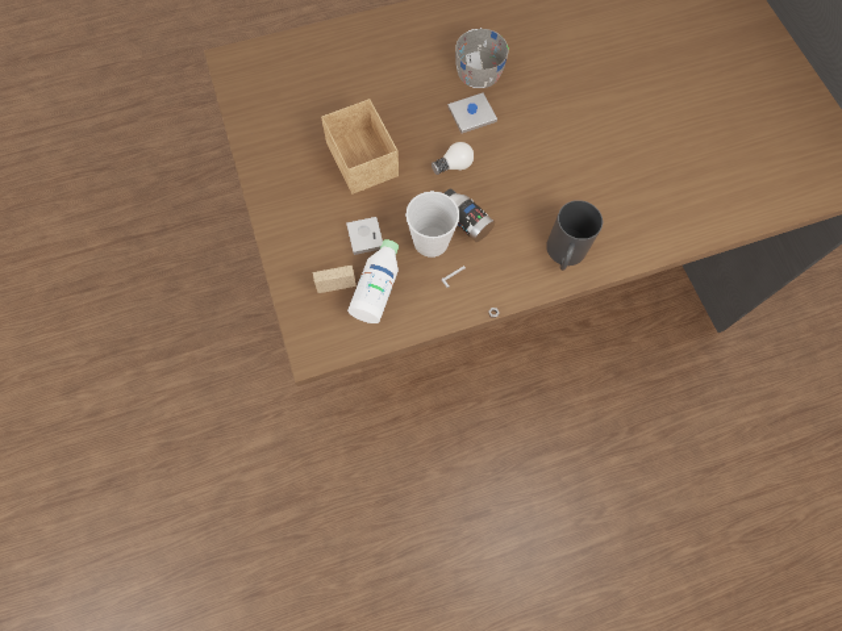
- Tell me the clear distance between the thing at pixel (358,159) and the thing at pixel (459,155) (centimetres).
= 6.3
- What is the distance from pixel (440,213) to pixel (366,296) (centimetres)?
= 20.9
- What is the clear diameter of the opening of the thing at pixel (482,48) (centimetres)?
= 10.2
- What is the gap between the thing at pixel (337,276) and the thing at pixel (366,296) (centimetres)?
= 0.9
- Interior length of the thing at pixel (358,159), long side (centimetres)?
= 12.4
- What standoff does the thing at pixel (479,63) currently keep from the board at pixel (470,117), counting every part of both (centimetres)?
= 1.6
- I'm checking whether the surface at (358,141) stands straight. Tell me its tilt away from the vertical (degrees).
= 90
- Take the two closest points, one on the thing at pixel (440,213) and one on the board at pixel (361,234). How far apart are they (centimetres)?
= 5.4
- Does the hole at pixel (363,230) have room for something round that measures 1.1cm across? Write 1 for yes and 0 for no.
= 1
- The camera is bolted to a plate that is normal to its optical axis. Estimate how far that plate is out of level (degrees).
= 21
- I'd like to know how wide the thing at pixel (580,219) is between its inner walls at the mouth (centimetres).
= 7.3
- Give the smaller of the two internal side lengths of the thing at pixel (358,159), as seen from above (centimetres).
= 9.4
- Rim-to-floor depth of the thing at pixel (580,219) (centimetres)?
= 9.5
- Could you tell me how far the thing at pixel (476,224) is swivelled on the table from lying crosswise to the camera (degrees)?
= 48
